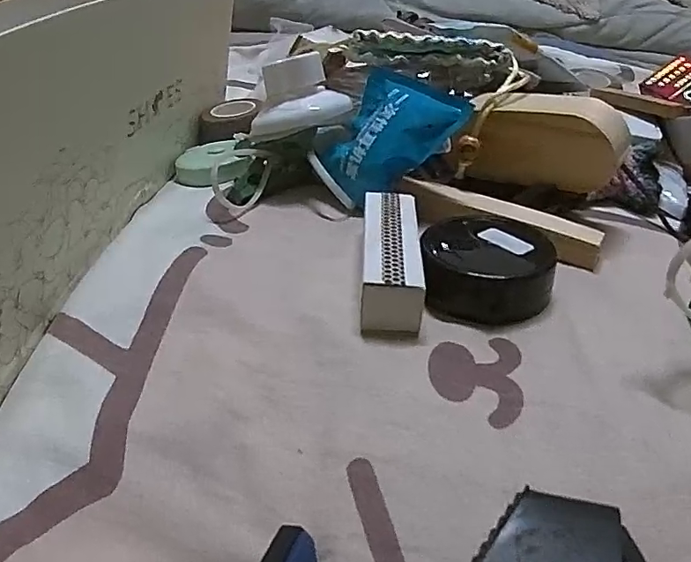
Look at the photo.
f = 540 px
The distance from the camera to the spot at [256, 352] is 0.17 m.
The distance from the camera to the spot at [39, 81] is 0.16 m.
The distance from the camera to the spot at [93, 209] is 0.22 m.
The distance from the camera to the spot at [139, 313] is 0.19 m.
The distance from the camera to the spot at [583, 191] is 0.22 m.
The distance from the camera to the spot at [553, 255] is 0.18 m.
